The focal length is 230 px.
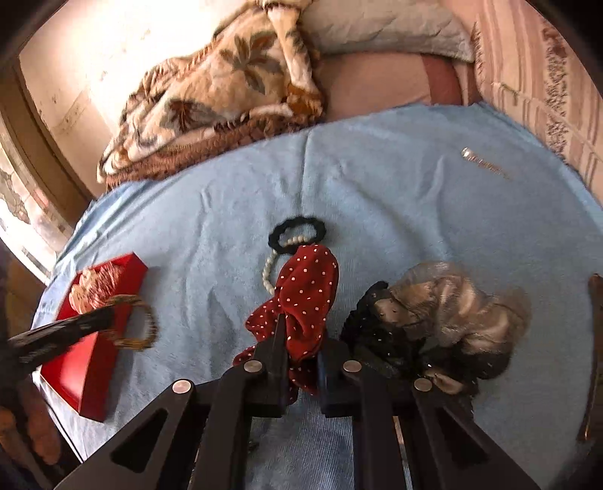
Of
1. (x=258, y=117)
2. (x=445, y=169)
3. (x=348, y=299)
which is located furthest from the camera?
(x=258, y=117)

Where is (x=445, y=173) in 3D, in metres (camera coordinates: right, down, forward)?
(0.179, -0.106, 0.225)

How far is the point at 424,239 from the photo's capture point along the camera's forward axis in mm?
183

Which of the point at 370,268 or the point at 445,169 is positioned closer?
the point at 370,268

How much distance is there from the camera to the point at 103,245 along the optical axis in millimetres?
408

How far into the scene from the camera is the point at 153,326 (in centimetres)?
21.7

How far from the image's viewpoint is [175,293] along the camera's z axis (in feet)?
0.791

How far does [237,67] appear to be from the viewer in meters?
0.332

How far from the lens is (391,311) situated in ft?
0.397

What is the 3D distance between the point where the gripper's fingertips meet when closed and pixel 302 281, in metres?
0.026

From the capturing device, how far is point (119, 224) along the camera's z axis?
43.8 cm

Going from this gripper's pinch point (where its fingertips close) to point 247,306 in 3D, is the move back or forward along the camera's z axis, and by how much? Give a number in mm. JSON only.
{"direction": "forward", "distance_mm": 71}

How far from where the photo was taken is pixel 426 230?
0.188 meters

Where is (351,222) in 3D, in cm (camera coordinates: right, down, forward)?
(5.4, -3.8, 22.4)

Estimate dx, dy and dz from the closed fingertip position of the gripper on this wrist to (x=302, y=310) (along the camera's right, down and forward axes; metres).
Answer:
(0.001, -0.012, -0.018)

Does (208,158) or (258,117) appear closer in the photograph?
(258,117)

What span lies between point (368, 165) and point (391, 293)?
212 millimetres

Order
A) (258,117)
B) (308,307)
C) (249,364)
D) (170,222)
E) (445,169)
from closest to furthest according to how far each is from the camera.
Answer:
(249,364)
(308,307)
(445,169)
(170,222)
(258,117)

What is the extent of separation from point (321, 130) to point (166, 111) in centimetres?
35.8

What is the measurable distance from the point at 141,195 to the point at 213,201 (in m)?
0.335

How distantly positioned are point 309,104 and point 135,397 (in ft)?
1.827

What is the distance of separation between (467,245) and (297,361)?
0.174 meters

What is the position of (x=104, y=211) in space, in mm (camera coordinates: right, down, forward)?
(-641, -163, 555)

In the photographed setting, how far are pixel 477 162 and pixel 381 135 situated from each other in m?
0.160

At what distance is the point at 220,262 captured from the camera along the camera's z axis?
0.249m

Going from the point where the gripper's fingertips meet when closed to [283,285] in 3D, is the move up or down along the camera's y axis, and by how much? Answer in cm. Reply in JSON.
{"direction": "up", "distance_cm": 2.3}

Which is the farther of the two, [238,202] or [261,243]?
[238,202]
